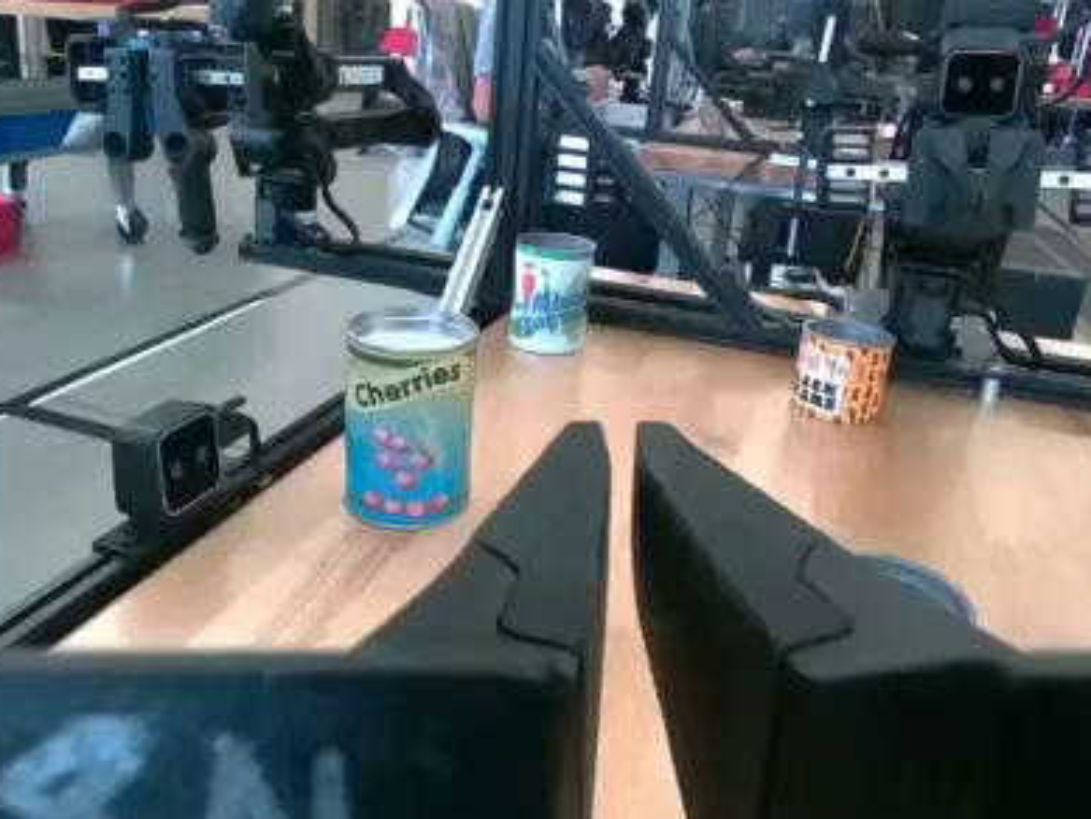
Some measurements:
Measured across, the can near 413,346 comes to 6 cm.
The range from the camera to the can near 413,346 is 45 cm.
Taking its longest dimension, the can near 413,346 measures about 11 cm.
